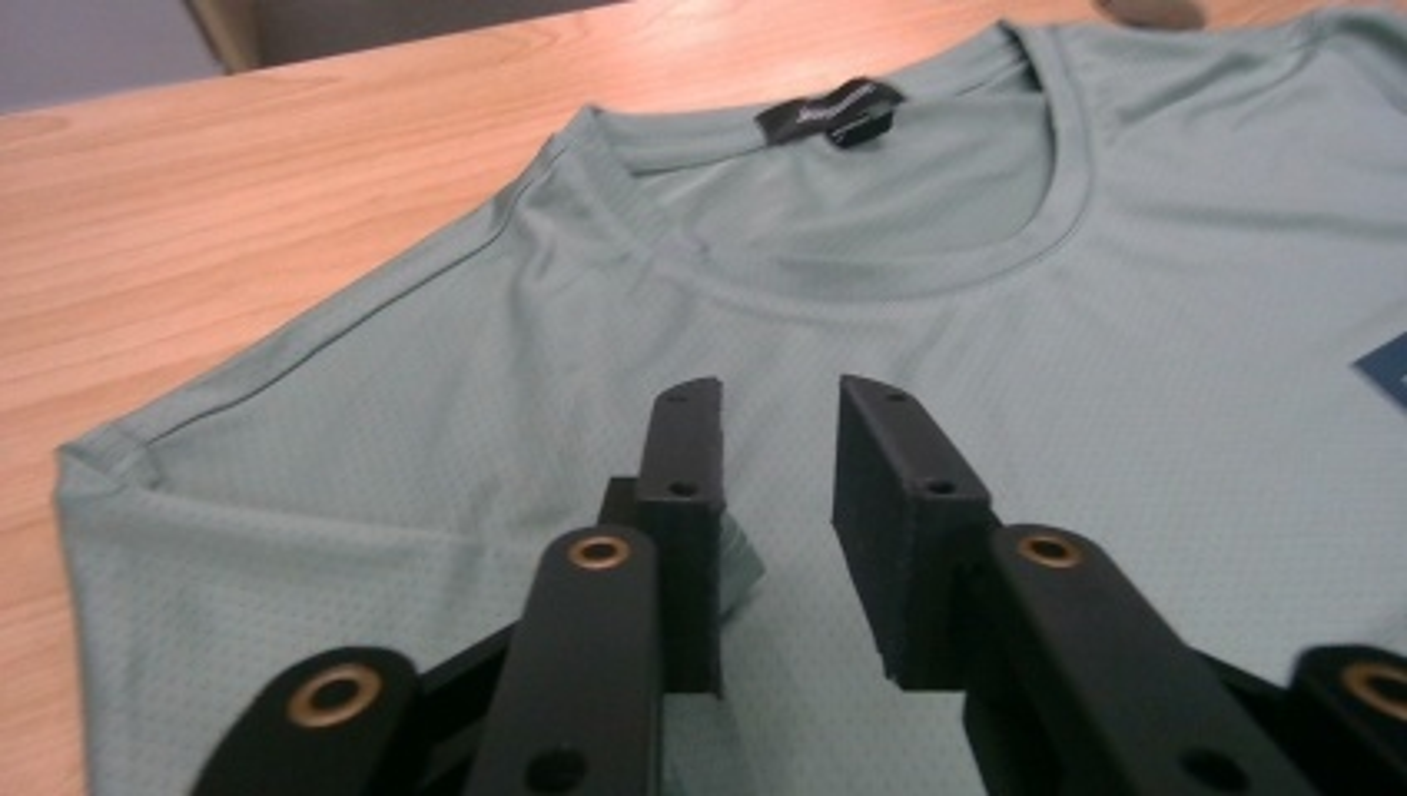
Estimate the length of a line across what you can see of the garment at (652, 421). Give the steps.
Actual size: about 31.9 cm
Edges: (75, 444), (1384, 392)
Size in pixels = sqrt((1384 - 75)^2 + (444 - 392)^2) = 1310 px
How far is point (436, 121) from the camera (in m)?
0.244
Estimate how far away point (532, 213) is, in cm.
20.6
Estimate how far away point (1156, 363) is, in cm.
19.2
